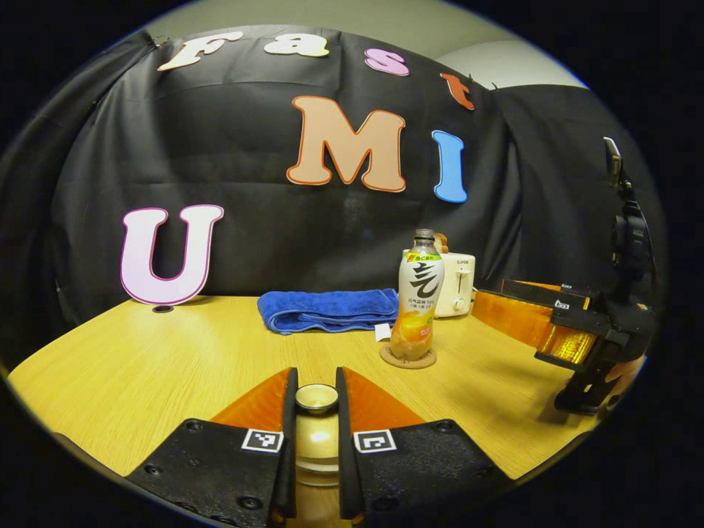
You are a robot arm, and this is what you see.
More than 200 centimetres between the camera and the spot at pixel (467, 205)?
No.
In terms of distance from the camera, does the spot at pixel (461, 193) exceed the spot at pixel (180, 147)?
Yes.
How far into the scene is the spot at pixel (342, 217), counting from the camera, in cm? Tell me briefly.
62.6 centimetres or so.
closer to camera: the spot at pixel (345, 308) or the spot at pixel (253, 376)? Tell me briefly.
Going with the spot at pixel (253, 376).
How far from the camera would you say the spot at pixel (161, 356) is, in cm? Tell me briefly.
22.2 centimetres from the camera.
